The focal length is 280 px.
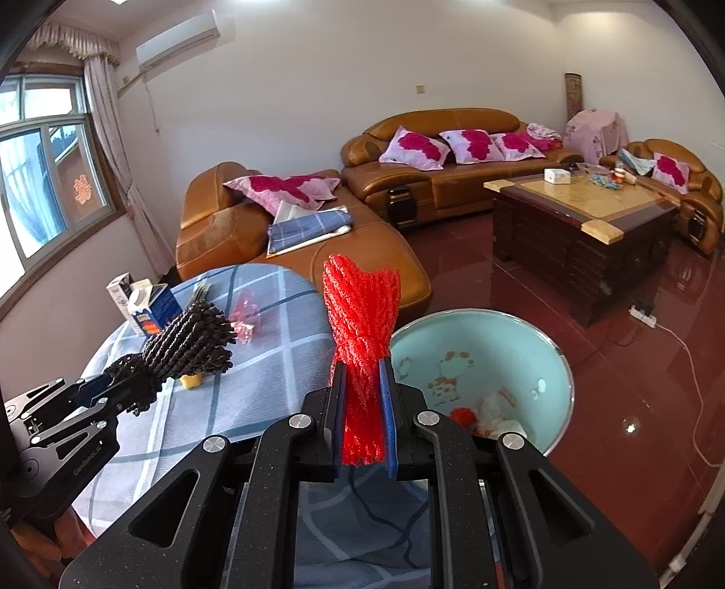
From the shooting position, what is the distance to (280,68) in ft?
6.01

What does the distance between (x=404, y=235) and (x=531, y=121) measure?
267.6 centimetres

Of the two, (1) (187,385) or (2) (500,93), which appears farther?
(2) (500,93)

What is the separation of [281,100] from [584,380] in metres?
2.88

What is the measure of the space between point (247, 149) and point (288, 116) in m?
0.49

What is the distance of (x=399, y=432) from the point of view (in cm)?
7.5

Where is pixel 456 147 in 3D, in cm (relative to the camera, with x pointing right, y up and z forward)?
(82.3, 127.0, 201.9)

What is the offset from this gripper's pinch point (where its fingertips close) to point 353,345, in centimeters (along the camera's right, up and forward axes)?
(-0.4, 1.4, 0.1)

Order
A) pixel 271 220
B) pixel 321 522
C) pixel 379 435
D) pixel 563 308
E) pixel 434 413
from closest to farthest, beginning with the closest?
pixel 434 413
pixel 379 435
pixel 321 522
pixel 563 308
pixel 271 220

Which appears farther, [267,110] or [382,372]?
[267,110]

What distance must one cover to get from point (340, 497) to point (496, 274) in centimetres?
138.9

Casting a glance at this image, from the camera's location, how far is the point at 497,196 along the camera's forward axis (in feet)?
4.13

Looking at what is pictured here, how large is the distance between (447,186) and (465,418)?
173.7cm

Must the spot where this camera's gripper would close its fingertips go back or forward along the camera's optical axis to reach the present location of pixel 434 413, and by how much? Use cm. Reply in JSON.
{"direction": "back", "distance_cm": 4.9}

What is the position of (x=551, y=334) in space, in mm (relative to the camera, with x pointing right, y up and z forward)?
(807, -154, 965)

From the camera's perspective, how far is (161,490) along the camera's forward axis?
0.144ft

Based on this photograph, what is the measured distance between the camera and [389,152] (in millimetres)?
1997

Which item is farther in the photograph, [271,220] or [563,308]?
[271,220]

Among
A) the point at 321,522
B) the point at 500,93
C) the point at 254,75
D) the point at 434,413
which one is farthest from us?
the point at 500,93

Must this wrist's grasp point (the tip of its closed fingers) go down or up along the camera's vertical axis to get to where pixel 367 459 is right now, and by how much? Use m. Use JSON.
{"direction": "down", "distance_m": 0.034}

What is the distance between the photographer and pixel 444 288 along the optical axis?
1.39 metres

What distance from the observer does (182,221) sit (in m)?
1.23

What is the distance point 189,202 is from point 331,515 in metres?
1.61

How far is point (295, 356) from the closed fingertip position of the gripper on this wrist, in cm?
20.1

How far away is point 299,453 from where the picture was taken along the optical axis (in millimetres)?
70

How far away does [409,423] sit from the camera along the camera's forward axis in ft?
0.26

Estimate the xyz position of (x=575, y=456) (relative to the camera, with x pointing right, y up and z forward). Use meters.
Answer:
(0.668, -0.493, 0.561)
